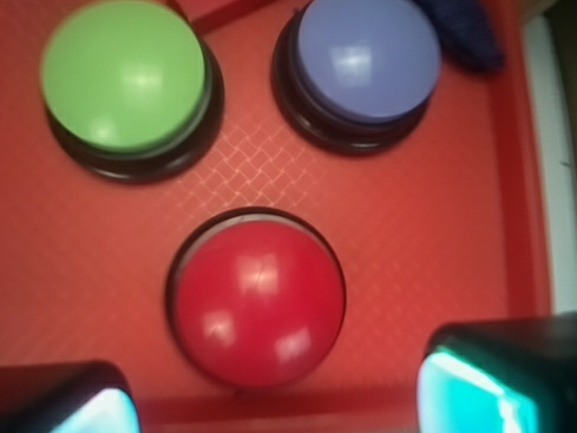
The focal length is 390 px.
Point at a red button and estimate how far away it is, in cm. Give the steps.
Pixel: (256, 295)
Endpoints: (172, 310), (344, 290)
Apparent span = √((344 − 172)² + (310 − 290)²) = 173 px
Actual span ≈ 7.5 cm
Depth = focal length × actual span ÷ apparent span = 390 × 7.5 ÷ 173 = 16.9 cm
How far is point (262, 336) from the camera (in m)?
0.157
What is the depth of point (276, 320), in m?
0.158
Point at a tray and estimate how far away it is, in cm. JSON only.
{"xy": [48, 256], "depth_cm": 18.5}
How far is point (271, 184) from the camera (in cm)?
20.3
